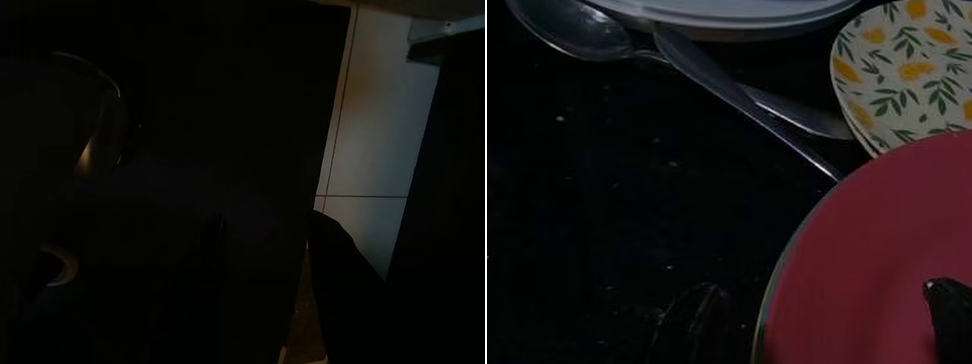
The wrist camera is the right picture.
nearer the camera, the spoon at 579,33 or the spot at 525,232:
spot at 525,232
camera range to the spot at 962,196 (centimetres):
17
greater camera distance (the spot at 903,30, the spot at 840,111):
spot at 903,30
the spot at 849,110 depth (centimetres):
25
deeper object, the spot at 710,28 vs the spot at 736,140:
spot at 710,28
